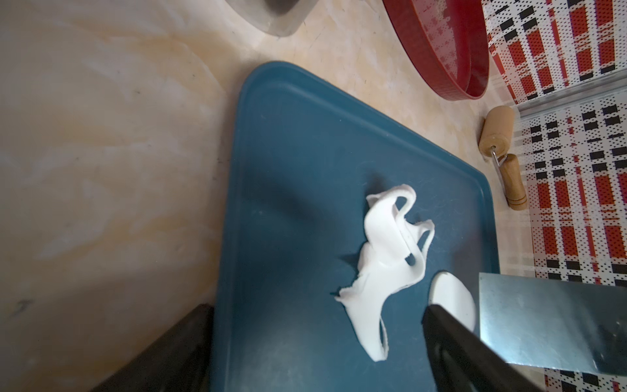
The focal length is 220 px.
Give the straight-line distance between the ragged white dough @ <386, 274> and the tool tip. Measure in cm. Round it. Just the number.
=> 8
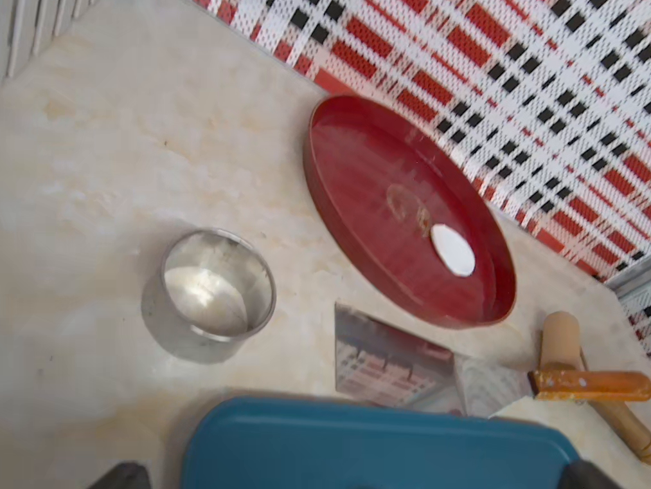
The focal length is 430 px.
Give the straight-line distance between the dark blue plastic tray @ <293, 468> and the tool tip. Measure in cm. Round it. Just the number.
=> 17
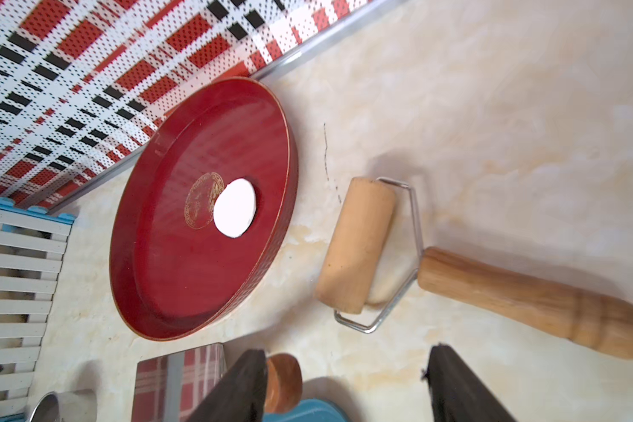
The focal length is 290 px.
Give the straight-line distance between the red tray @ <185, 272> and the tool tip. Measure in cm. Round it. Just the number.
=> 31
